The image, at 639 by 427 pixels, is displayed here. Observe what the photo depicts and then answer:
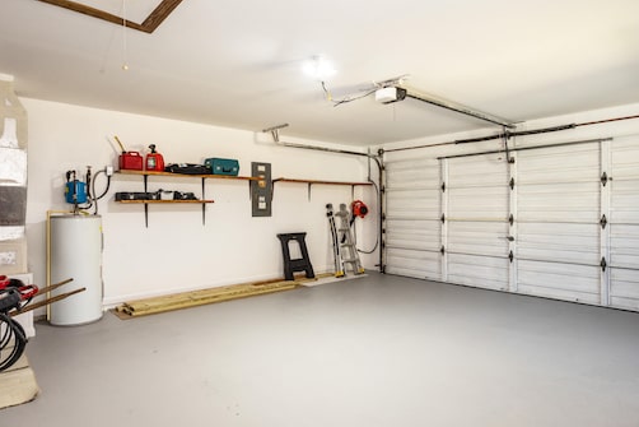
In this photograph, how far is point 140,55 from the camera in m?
3.19

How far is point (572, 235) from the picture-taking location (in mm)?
5220

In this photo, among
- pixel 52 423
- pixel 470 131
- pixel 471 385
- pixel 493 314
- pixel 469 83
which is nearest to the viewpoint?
pixel 52 423

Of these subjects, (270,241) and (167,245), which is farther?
(270,241)

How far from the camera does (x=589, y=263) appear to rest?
5082 mm

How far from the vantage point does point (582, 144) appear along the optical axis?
5120 mm

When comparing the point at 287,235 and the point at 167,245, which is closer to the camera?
the point at 167,245

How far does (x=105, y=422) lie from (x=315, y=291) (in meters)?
3.83

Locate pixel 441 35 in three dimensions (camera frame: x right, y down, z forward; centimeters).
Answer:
(92, -135, 281)

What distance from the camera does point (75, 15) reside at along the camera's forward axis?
2525 millimetres

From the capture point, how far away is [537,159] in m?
5.54

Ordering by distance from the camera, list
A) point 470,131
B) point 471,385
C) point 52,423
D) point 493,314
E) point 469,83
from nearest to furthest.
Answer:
point 52,423
point 471,385
point 469,83
point 493,314
point 470,131

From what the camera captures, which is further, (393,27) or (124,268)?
(124,268)

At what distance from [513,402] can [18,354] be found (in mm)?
2919

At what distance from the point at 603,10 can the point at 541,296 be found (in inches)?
167

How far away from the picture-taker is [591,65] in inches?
136

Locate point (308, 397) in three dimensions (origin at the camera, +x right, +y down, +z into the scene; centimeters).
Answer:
(-7, 127, 262)

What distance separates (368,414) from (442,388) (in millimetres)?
681

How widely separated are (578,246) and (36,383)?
6200mm

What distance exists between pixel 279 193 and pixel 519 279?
4.16m

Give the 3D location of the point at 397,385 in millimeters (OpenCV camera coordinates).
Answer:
(579, 1266, 2775)

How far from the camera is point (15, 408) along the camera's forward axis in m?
2.48

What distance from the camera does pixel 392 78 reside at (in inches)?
146
